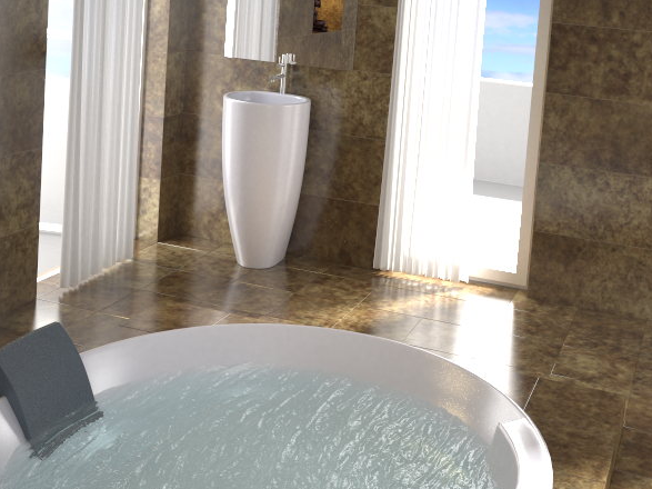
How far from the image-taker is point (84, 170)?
4.74 m

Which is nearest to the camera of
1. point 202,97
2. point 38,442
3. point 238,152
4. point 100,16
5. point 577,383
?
point 38,442

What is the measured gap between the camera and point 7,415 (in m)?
3.29

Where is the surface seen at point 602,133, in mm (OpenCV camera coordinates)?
(1369, -534, 4669)

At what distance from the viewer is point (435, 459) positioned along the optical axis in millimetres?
3327

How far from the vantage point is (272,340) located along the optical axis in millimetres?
3970

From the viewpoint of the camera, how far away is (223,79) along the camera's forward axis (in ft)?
17.8

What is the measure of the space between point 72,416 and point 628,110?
9.28 feet

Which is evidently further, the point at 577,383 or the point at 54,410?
the point at 577,383

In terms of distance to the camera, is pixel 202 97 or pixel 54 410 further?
pixel 202 97

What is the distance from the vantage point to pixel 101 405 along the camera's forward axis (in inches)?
141

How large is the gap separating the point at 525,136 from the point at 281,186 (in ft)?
9.86

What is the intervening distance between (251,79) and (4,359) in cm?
245

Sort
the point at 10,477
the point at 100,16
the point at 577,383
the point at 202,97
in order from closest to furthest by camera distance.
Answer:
the point at 10,477 → the point at 577,383 → the point at 100,16 → the point at 202,97

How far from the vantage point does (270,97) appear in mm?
5258

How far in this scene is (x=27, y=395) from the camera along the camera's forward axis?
3352 mm

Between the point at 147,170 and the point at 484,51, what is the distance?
1532 cm

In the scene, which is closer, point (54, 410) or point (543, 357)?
point (54, 410)

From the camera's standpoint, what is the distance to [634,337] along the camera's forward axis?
461 centimetres

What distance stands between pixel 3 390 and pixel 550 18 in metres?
3.02

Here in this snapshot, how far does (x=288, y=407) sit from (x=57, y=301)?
1.57m

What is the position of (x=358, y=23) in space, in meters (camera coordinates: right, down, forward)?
(0.16, -1.16, 5.02)

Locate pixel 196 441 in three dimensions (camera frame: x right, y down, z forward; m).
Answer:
(-0.41, 0.62, 3.36)
